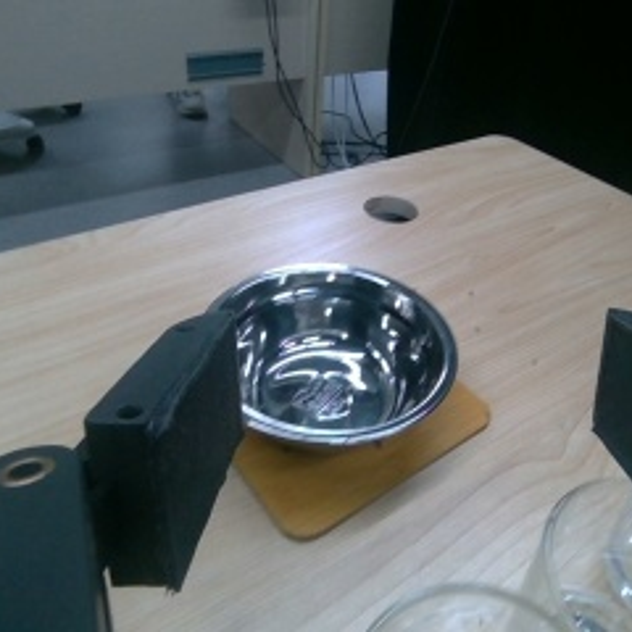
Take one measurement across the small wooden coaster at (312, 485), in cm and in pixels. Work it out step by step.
Real size ~ 11.7 cm
Opposite edges: (253, 492), (465, 441)
Size in the image = sqrt((465 - 253)**2 + (492 - 441)**2) = 218 px
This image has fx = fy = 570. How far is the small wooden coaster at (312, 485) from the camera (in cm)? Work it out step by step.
Distance = focal length * real size / size in the image = 570 * 11.7 / 218 = 30.6 cm
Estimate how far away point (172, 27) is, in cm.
134.8
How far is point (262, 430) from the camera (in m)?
0.25
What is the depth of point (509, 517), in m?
0.28
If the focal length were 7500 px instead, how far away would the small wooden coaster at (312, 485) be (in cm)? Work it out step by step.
Distance = focal length * real size / size in the image = 7500 * 11.7 / 218 = 402.5 cm
